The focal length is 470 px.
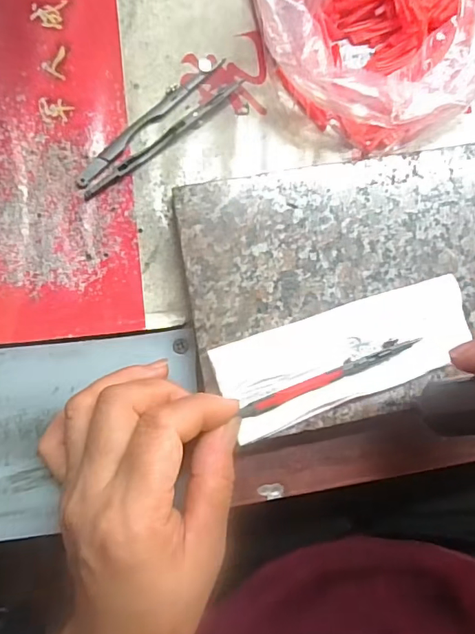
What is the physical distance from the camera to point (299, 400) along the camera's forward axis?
23.2 centimetres

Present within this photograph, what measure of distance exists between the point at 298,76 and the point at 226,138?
0.053 metres

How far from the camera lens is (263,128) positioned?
0.272m

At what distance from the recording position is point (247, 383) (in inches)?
9.17

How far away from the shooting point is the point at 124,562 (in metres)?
0.179

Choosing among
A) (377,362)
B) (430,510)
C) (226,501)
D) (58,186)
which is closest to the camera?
(226,501)

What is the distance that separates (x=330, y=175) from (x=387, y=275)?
0.061m

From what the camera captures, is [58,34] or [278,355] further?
[58,34]

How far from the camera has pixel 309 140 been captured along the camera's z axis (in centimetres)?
27.2

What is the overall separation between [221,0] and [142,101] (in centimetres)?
7.8

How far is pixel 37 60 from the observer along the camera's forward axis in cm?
26.6

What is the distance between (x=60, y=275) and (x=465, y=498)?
0.341 m

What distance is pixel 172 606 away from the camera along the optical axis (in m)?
0.192

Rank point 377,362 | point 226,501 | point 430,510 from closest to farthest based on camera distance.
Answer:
point 226,501 → point 377,362 → point 430,510

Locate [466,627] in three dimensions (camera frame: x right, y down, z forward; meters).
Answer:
(0.144, 0.195, 0.295)

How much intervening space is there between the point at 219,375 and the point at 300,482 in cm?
7.7

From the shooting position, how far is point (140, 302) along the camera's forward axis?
25.8 cm

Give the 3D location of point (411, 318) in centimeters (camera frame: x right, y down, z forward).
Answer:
(8.9, 0.0, 23.7)

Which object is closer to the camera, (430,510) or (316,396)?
(316,396)

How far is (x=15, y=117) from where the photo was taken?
26.2cm

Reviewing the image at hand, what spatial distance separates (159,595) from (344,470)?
115 mm

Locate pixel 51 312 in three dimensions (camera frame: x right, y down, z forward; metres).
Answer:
(-0.097, -0.003, 0.254)

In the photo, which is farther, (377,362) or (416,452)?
(416,452)
